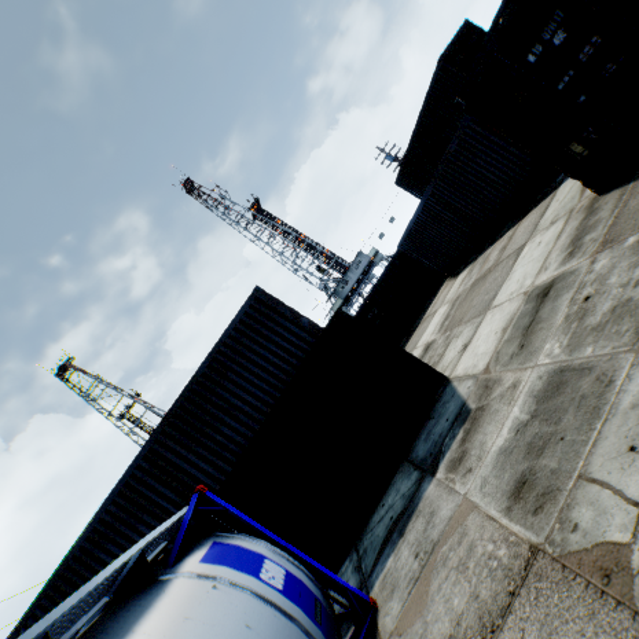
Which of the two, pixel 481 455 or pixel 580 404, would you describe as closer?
pixel 580 404

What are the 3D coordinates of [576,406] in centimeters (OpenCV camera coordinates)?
(262, 88, 428)

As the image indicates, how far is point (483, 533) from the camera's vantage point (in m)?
4.56

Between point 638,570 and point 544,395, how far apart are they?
104 inches

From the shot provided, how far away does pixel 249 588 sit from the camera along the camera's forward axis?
4.56 m

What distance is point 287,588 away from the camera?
5.05 m

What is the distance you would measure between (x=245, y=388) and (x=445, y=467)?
342 inches

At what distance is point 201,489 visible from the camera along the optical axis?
6.33 meters

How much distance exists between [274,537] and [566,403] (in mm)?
4299

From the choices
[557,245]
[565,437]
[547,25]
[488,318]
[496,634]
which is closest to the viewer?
[496,634]

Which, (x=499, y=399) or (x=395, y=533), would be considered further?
(x=395, y=533)

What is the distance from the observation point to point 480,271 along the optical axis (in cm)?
1409

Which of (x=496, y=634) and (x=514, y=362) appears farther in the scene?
(x=514, y=362)

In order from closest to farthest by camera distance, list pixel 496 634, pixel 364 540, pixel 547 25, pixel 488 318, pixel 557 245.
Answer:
pixel 496 634
pixel 547 25
pixel 557 245
pixel 364 540
pixel 488 318

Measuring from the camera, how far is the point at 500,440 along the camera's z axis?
5.45 m

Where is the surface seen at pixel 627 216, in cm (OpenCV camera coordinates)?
(426, -142, 578)

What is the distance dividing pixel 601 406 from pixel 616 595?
1737 mm

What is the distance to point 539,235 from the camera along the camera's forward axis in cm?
964

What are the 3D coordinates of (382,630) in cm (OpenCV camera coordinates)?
(81, 392, 549)

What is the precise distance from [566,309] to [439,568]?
375 centimetres

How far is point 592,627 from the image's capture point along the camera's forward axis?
267 centimetres

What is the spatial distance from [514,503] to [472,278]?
11.5 meters

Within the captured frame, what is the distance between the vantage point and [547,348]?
5.73m
